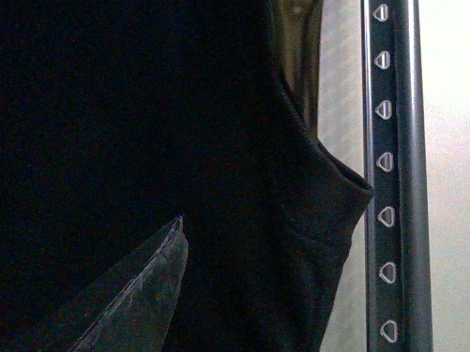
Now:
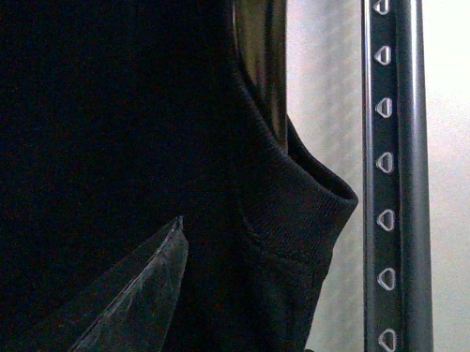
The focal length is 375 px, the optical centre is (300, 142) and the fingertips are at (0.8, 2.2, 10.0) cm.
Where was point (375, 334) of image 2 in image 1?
[377, 325]
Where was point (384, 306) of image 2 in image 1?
[385, 298]
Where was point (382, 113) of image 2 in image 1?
[382, 115]
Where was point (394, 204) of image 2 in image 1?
[394, 201]
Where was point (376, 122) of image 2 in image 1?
[376, 123]
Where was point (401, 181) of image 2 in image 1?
[401, 179]
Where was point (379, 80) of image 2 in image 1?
[379, 83]
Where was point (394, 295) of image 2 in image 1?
[395, 288]
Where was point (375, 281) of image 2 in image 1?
[377, 274]
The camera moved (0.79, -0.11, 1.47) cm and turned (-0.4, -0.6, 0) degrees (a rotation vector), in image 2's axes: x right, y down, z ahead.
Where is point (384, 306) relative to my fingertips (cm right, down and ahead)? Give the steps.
Match in image 1: (385, 298)
Lens distortion: small
Corrected for the turn = (385, 298) rotated by (0.4, 0.6, 0) degrees = (389, 295)
Disparity in y = 295 - 306 = -11 px
Pixels from centre = 295 - 142 = 153 px
Depth = (focal length × move down - pixels from centre × move ahead) / disparity = (375 × (-0.11) - 153 × 1.47) / (-11) = (-41.25 - 224.91) / (-11) = -266.16 / (-11) = 24.2 cm
Right of the camera = (x - centre x) × depth / focal length = (384 - 300) × 24.2 / 375 = 5.4 cm
Down from the camera = (y - centre y) × depth / focal length = (306 - 142) × 24.2 / 375 = 10.6 cm
From the fingertips = (right, down, depth) - fingertips = (5.4, 10.6, 24.2) - (0.8, 2.2, 10.0) = (4.6, 8.4, 14.2) cm
Between the fingers? no
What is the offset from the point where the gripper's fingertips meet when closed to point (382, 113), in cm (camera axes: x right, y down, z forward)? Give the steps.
Match in image 1: (382, 115)
Lens distortion: small
Corrected for the turn = (382, 115) rotated by (0.4, 0.6, 0) degrees = (386, 112)
Disparity in x = 386 - 382 = 4 px, too small to triangulate
Depth ≈ 28.9 cm
Right of the camera = (x - centre x) × depth / focal length = (382 - 300) × 28.9 / 375 = 6.3 cm
Down from the camera = (y - centre y) × depth / focal length = (113 - 142) × 28.9 / 375 = -2.2 cm
From the fingertips = (right, down, depth) - fingertips = (6.3, -2.2, 28.9) - (0.8, 2.2, 10.0) = (5.5, -4.4, 18.9) cm
Between the fingers? no
